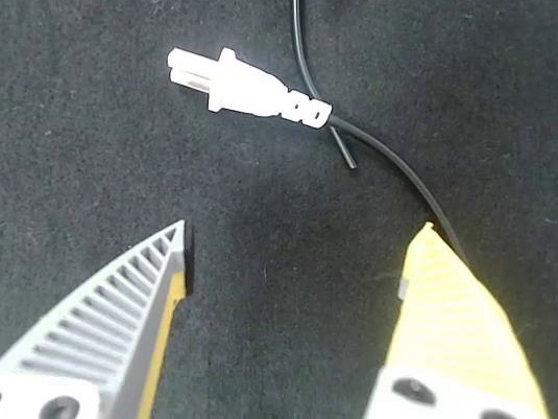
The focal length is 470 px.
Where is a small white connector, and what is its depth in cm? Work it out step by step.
Pixel: (236, 85)
Endpoints: (171, 52), (296, 122)
Span in pixels = sqrt((296 - 171)^2 + (122 - 52)^2) = 143 px
True span: about 4.6 cm
Depth = focal length * true span / span in pixels = 470 * 4.6 / 143 = 15.1 cm
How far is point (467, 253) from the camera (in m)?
0.159
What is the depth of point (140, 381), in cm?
8.8
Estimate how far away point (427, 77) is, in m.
0.165
